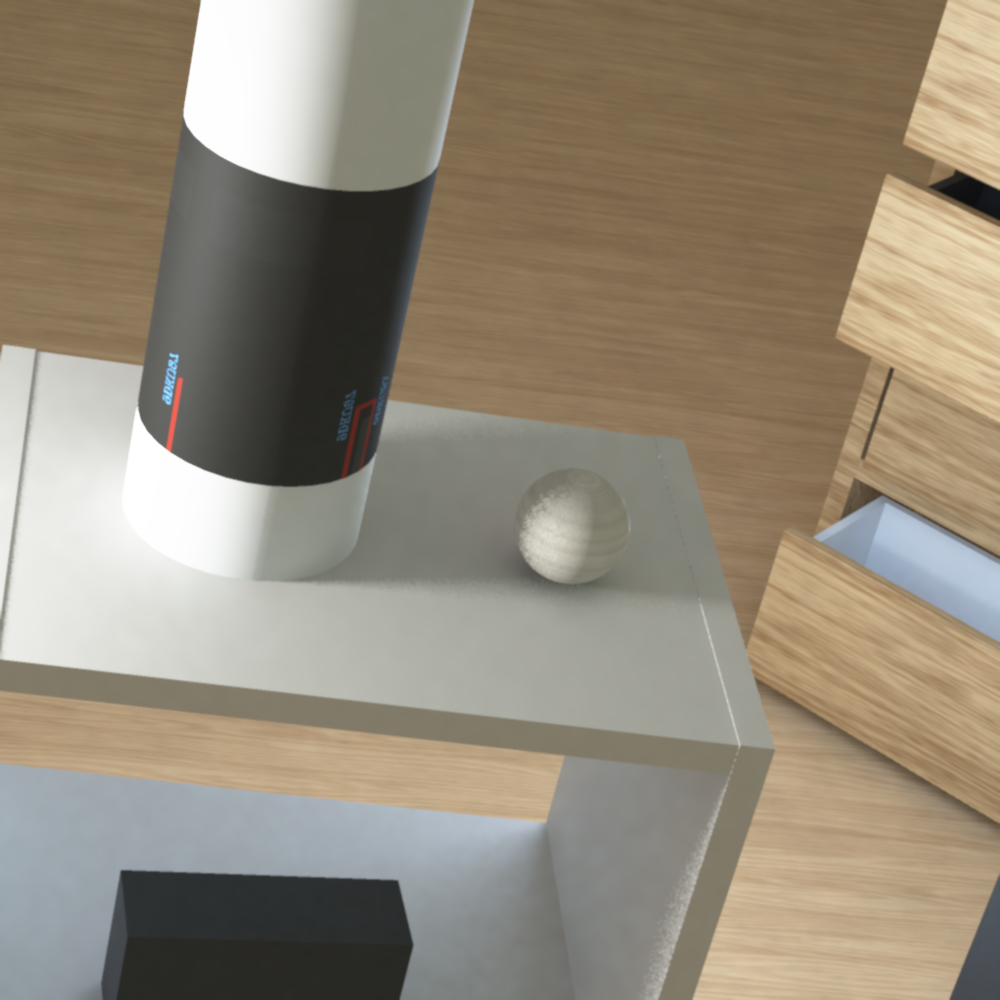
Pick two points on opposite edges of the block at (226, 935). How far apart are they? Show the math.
True size: about 11.7 cm
Edges: (109, 935), (410, 935)
Size in pixels = 410 - 109 = 301 px
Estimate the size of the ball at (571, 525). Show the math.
True size: about 4.2 cm
Edges: (531, 485), (612, 566)
Size in pixels = sqrt((612 - 531)^2 + (566 - 485)^2) = 115 px
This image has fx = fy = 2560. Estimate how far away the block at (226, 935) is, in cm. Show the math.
Distance = focal length * true size / size in pixels = 2560 * 11.7 / 301 = 99.5 cm
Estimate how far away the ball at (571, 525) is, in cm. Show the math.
Distance = focal length * true size / size in pixels = 2560 * 4.2 / 115 = 93.5 cm
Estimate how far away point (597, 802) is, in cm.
108.1
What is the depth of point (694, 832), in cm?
93.1
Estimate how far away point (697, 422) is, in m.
2.460
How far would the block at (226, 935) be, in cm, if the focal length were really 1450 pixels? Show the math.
Distance = focal length * true size / size in pixels = 1450 * 11.7 / 301 = 56.4 cm
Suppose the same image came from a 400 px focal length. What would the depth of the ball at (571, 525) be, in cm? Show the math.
Distance = focal length * true size / size in pixels = 400 * 4.2 / 115 = 14.6 cm
